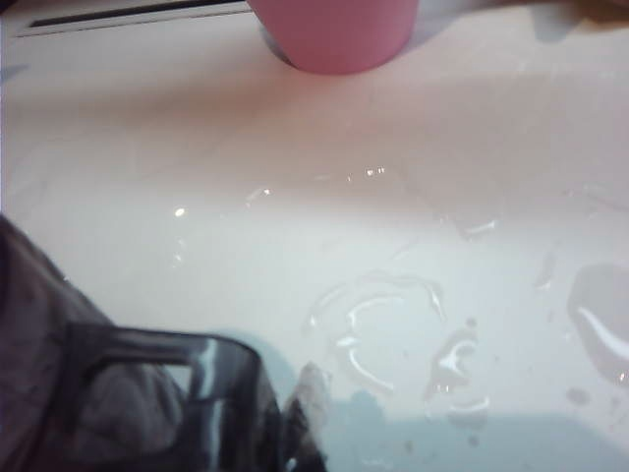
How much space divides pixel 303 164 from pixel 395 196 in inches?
2.15

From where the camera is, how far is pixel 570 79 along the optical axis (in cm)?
20.9

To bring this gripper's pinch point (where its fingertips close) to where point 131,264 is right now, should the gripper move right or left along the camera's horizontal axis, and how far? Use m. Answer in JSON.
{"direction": "left", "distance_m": 0.083}

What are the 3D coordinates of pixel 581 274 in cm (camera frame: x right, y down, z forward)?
(8.9, 1.4, 15.3)

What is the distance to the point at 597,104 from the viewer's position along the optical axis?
7.68 inches

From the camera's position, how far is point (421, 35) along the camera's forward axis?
0.867 ft

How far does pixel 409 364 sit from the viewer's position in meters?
0.15

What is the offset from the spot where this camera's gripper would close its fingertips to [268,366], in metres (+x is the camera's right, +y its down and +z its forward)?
(-0.010, 0.012, 0.070)

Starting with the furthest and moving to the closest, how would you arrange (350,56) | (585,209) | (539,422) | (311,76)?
1. (311,76)
2. (350,56)
3. (585,209)
4. (539,422)

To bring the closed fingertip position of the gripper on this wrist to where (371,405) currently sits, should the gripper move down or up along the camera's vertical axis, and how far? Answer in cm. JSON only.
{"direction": "down", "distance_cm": 1.9}

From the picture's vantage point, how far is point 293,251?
0.638ft

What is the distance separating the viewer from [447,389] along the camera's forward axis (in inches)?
5.63

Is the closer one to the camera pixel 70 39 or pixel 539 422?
pixel 539 422

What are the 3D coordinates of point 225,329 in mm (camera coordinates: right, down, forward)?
(-38, 38, 180)

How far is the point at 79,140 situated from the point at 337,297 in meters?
0.23

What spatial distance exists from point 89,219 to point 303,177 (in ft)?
0.41

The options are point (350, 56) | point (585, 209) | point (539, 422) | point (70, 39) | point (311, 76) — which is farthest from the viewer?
point (70, 39)

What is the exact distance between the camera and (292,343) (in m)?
0.17

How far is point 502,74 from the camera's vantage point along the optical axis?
0.736 feet

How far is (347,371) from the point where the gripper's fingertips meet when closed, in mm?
64

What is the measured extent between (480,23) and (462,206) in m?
0.13

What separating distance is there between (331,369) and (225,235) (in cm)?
8.7

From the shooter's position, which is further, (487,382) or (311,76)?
(311,76)

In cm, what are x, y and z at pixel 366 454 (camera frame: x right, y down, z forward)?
(1.4, 6.8, 13.8)

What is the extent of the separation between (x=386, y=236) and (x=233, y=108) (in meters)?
0.14

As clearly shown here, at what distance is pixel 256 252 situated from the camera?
200 mm

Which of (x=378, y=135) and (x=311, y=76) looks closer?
(x=378, y=135)
